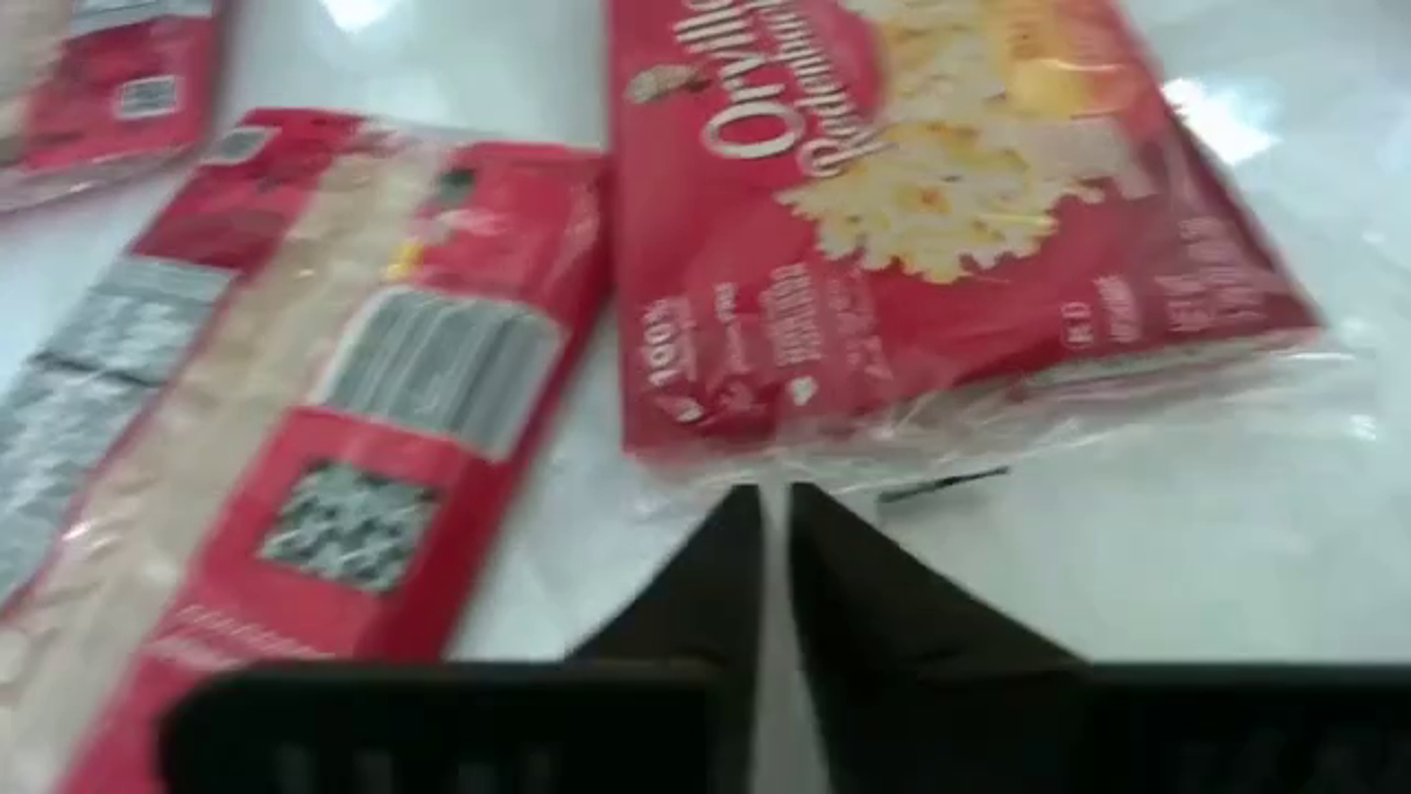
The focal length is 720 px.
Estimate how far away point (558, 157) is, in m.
0.144
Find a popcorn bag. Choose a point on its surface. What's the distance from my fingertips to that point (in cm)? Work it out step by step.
Where the fingertips would meet: pixel (777, 529), depth ~ 11.0 cm
Popcorn bag: pixel (927, 199), depth ~ 11.9 cm
Ahead = object depth - fingertip depth = 11.9 - 11.0 = 0.9 cm
Right of the fingertips ~ 2.6 cm
Down from the fingertips ~ -5.3 cm
Straight-line distance = sqrt(ahead**2 + right**2 + down**2) = sqrt(0.9**2 + 2.6**2 + (-5.3)**2) = 6.0 cm
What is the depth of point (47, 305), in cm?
16.0
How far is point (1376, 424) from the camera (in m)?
0.104
